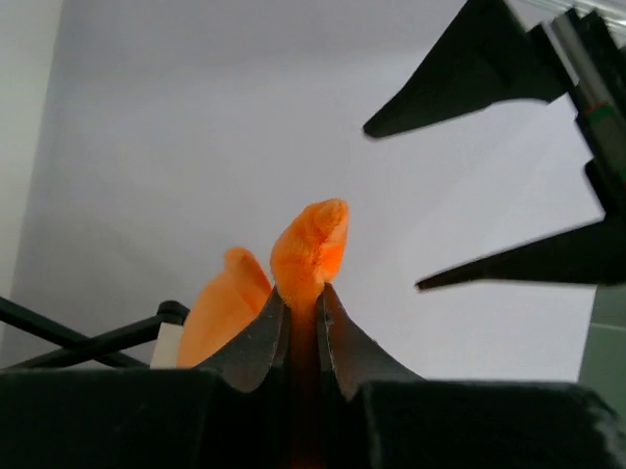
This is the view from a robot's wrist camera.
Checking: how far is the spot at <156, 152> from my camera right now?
Roughly 58.6 centimeters
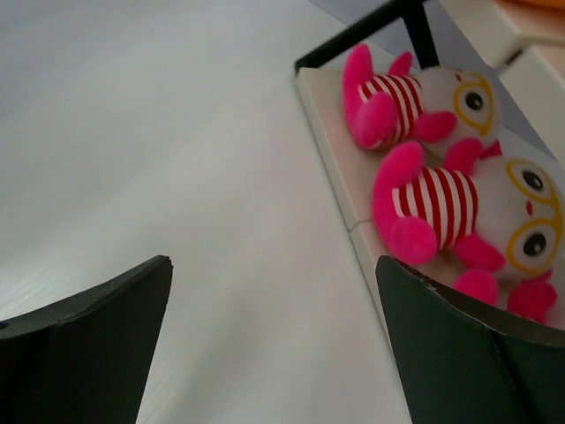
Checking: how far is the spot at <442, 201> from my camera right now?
Roughly 30.3 centimeters
